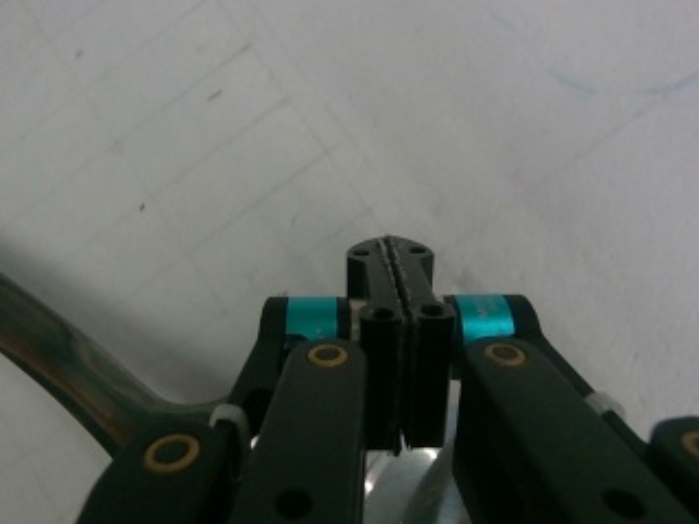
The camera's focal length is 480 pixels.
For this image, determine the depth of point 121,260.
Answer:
0.130 m from the camera.
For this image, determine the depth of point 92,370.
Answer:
0.108 m from the camera.
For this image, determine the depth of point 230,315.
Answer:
0.127 m from the camera.
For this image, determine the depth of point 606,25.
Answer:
0.124 m from the camera.
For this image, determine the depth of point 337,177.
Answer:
0.127 m from the camera.
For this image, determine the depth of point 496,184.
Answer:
0.123 m from the camera.
